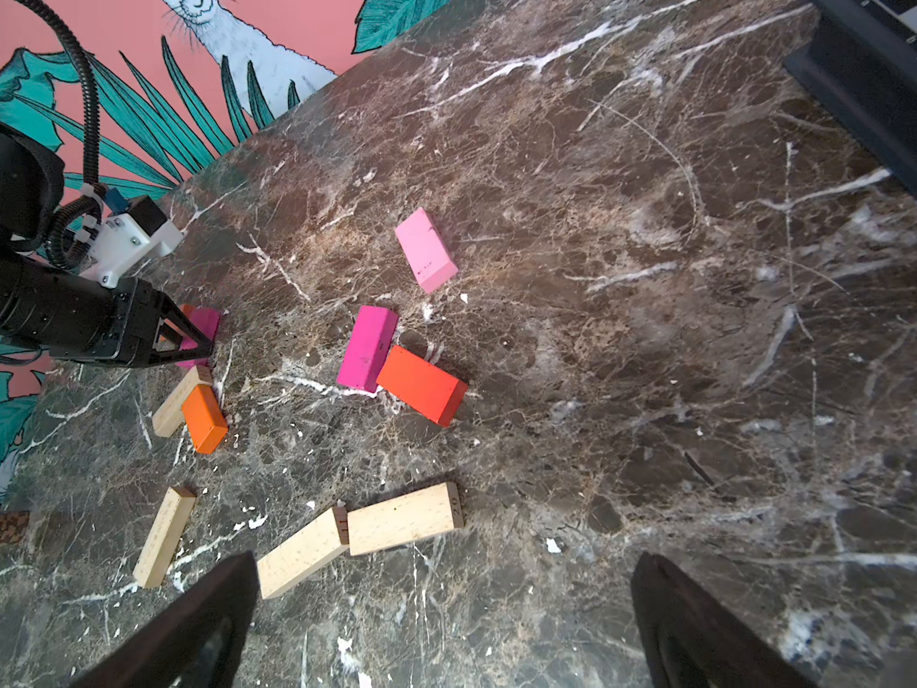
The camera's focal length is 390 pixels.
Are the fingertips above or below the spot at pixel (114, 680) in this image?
Above.
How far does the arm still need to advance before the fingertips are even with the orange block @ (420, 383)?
15.9 cm.
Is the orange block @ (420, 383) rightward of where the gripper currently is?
No.
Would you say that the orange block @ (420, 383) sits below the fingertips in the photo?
No.
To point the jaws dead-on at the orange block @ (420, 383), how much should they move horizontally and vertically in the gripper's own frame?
1.5 cm to the left; 4.3 cm down.
